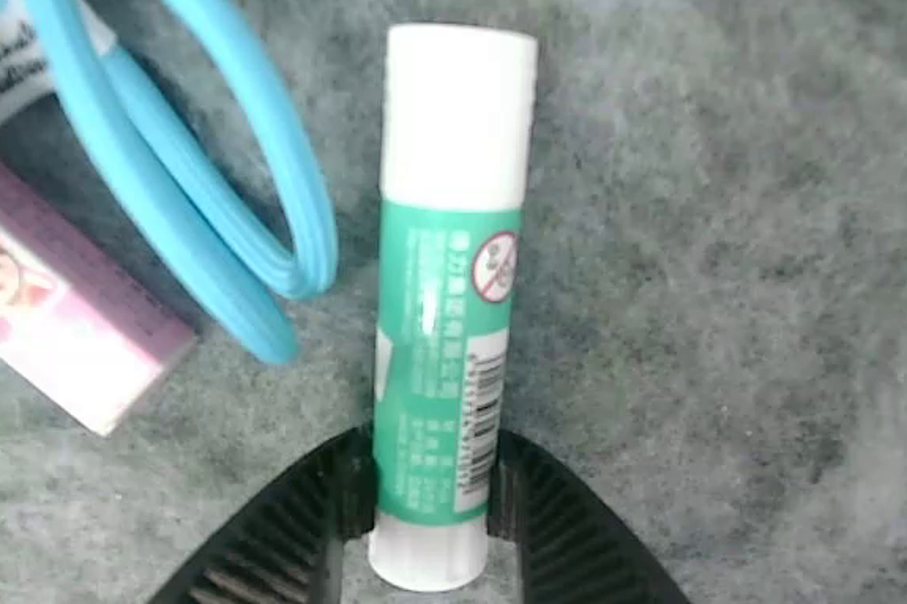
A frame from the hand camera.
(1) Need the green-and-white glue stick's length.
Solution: 8.6cm
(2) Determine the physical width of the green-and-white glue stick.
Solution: 2.0cm
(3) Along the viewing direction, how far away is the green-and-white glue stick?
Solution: 10.5cm
